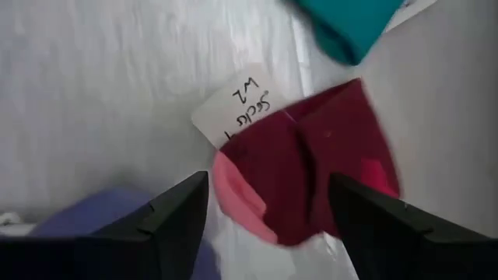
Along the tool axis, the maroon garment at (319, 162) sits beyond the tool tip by 3.4 centimeters.
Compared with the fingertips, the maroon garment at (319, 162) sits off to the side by 3.0 centimeters right.
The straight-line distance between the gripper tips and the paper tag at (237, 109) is 5.2 centimeters.
